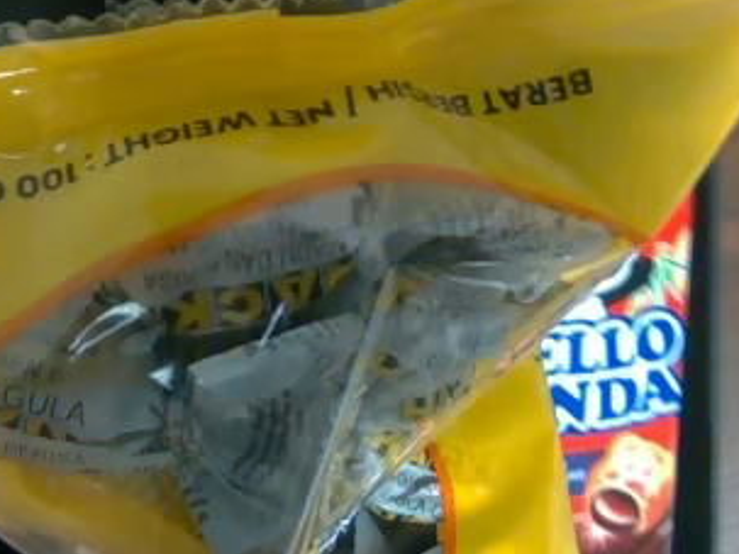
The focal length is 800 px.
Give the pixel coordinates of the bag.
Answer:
[267, 257]

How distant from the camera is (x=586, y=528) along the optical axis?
196mm

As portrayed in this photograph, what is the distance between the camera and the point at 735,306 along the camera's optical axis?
322 millimetres

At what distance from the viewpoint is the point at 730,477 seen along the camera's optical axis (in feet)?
1.081

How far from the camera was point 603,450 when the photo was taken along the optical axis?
196 mm

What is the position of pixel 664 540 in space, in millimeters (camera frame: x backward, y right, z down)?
(-204, 72, 65)

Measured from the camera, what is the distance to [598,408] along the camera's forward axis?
0.636 feet

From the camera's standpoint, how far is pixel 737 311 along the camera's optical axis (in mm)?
323

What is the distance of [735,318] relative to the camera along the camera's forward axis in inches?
12.69

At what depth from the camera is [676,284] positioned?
0.199 metres
